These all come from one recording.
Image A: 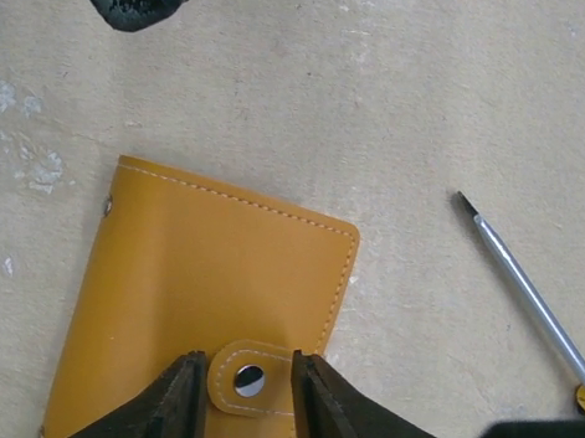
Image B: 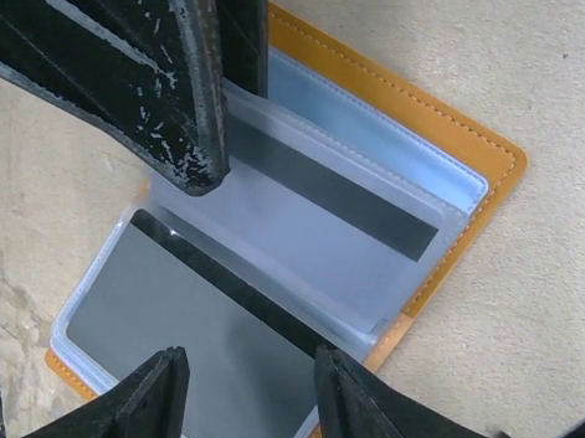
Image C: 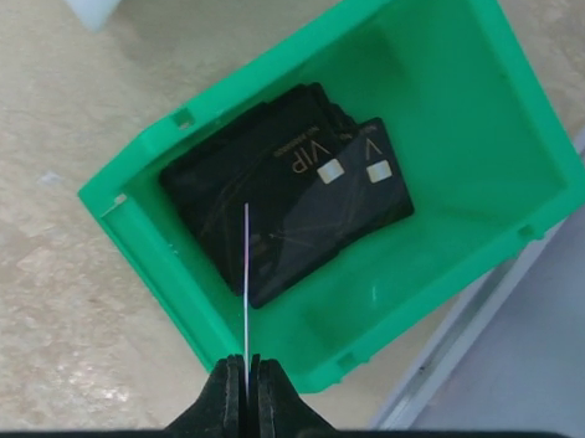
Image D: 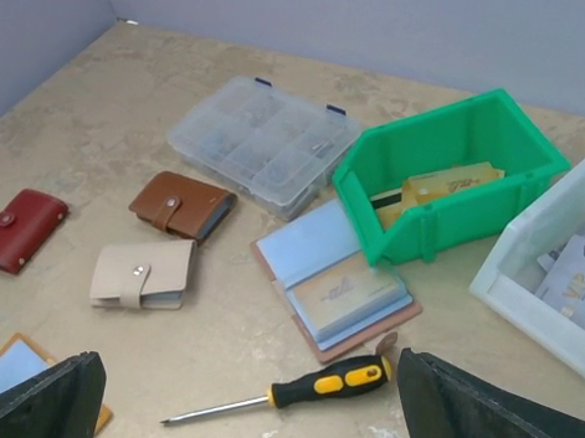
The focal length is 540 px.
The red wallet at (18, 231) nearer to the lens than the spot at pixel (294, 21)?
Yes.
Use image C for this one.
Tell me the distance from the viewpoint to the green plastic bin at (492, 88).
9.0 inches.
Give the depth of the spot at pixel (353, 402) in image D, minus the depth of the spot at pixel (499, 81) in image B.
11.0 inches.
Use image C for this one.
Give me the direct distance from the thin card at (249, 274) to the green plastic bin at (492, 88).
5.5 inches.
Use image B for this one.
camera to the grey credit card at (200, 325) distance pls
6.8 inches.
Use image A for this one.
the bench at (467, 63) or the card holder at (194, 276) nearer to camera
The card holder.
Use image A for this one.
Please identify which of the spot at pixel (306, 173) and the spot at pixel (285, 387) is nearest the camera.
The spot at pixel (285, 387).
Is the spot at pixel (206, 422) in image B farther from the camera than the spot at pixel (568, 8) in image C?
No.
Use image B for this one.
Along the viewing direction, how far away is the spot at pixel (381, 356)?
6.8 inches.
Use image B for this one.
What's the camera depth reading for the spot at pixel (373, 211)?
6.3 inches.
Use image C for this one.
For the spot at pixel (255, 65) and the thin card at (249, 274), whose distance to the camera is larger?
The thin card at (249, 274).
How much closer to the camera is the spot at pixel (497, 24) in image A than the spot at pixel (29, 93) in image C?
1.9 inches.
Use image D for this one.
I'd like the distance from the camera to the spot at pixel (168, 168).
26.9 inches.
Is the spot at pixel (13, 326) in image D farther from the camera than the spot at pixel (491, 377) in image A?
Yes.
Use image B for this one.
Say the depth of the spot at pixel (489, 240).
6.5 inches.
